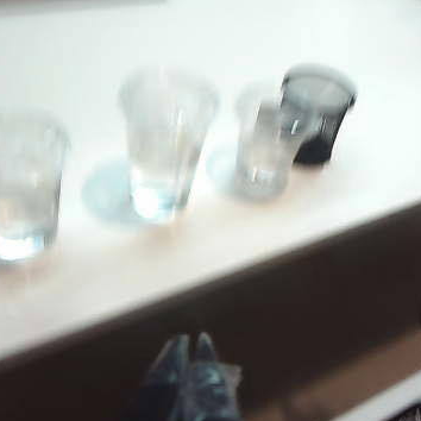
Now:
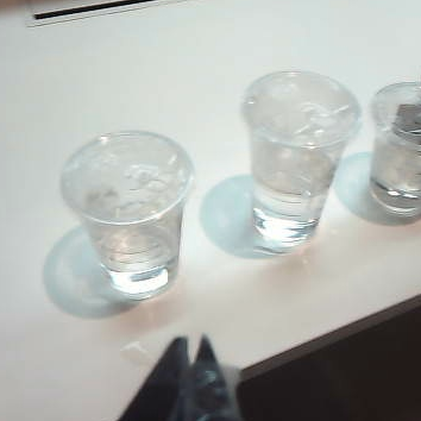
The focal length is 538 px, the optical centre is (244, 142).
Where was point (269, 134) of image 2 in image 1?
[142, 120]
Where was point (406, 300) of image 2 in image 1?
[255, 264]
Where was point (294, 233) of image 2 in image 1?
[164, 208]
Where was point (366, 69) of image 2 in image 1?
[245, 76]
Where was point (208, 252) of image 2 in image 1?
[86, 224]
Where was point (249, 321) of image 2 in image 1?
[117, 281]
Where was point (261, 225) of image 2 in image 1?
[134, 200]
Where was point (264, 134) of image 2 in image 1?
[138, 120]
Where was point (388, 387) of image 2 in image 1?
[269, 374]
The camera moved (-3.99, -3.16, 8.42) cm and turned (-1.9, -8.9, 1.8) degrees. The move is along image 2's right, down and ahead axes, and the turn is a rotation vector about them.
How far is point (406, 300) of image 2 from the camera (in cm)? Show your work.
In image 1: (255, 264)
Lens distortion: small
Corrected for the turn = (255, 264) rotated by (1.9, 8.9, -1.8) degrees = (343, 245)
Shift in x = 343 - 406 = -63 px
Pixels from centre = 343 - 244 = 99 px
Depth = (focal length × move right - pixels from centre × move ahead) / shift = (538 × (-3.99) - 99 × 8.42) / (-63) = (-2146.62 - 833.58) / (-63) = -2980.2 / (-63) = 47.3 cm
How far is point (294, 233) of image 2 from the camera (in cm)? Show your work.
In image 1: (164, 208)
Lens distortion: small
Corrected for the turn = (164, 208) rotated by (1.9, 8.9, -1.8) degrees = (250, 190)
Shift in x = 250 - 294 = -44 px
Pixels from centre = 250 - 244 = 6 px
Depth = (focal length × move right - pixels from centre × move ahead) / shift = (538 × (-3.99) - 6 × 8.42) / (-44) = (-2146.62 - 50.52) / (-44) = -2197.14 / (-44) = 49.9 cm
